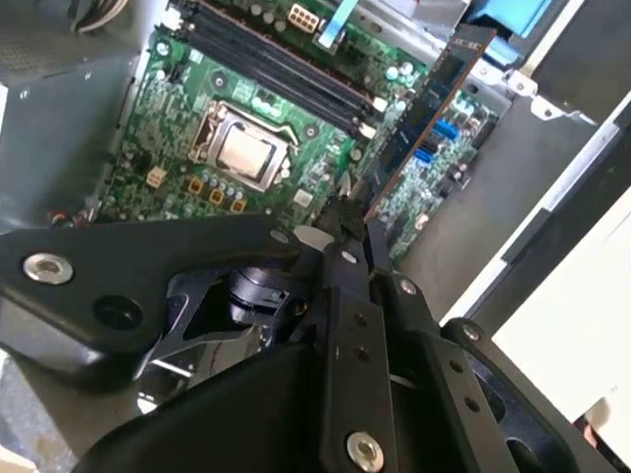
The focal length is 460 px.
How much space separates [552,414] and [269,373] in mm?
60

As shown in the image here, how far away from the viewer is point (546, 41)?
19.1cm

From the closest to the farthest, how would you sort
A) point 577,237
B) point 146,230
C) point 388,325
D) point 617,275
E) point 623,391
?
point 146,230 < point 388,325 < point 577,237 < point 617,275 < point 623,391

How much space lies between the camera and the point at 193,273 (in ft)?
0.29

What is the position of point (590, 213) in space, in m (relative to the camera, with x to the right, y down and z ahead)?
(0.126, -0.011, 0.205)

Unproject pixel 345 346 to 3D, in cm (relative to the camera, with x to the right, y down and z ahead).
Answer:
(0.5, 1.9, 8.1)

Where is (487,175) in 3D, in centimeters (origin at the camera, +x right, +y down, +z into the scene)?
(12.3, -4.3, 32.4)

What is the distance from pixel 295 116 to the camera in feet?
1.15

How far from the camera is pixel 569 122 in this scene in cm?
25.3

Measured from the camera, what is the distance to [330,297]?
9.7cm

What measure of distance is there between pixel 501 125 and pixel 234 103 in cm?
20.0

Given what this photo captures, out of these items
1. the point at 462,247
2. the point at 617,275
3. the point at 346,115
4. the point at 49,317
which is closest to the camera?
the point at 49,317

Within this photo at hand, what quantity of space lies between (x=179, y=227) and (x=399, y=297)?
0.06 metres

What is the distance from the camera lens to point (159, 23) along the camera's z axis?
334 mm

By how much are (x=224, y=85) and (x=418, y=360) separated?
0.30 meters

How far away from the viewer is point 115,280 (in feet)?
0.24

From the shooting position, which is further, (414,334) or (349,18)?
(349,18)

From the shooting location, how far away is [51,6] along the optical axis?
1.084 ft

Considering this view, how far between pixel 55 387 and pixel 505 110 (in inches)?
13.73

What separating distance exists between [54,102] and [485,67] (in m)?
0.22

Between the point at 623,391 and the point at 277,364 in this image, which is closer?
the point at 277,364

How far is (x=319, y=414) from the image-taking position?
0.07 meters

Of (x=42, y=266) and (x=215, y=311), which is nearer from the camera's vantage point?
(x=42, y=266)
